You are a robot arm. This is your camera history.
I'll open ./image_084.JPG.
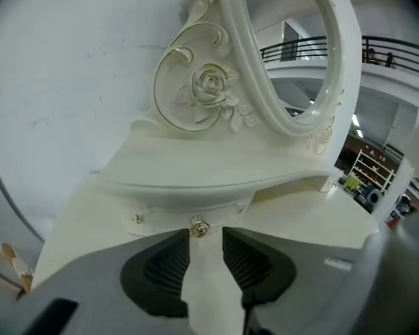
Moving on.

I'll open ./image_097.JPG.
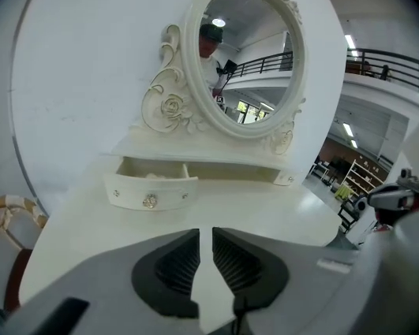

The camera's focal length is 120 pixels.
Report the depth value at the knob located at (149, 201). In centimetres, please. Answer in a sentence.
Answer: The knob located at (149, 201) lies at roughly 21.3 centimeters from the camera.
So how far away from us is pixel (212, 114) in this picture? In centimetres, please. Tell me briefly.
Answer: The distance between the lens and pixel (212, 114) is 37.3 centimeters.
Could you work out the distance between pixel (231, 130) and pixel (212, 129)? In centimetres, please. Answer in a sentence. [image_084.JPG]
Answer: Measured point to point, pixel (231, 130) and pixel (212, 129) are 4.3 centimeters apart.
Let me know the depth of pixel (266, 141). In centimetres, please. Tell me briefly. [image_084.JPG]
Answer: The image puts pixel (266, 141) at a depth of 28.9 centimeters.
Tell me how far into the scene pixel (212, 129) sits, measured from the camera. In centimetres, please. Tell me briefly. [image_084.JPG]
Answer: Judging by eye, pixel (212, 129) is 22.6 centimeters from the camera.
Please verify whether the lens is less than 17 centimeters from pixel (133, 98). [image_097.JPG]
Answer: No
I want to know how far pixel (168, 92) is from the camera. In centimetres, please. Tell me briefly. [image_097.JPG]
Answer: The image puts pixel (168, 92) at a depth of 30.1 centimeters.
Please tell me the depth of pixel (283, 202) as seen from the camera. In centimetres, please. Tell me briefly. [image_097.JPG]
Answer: In camera coordinates, pixel (283, 202) has a depth of 41.3 centimeters.
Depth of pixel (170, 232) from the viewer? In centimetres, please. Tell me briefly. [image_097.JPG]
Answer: In camera coordinates, pixel (170, 232) has a depth of 20.0 centimeters.
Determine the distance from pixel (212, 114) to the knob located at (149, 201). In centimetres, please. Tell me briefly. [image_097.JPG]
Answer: Pixel (212, 114) and the knob located at (149, 201) are 31.6 centimeters apart.
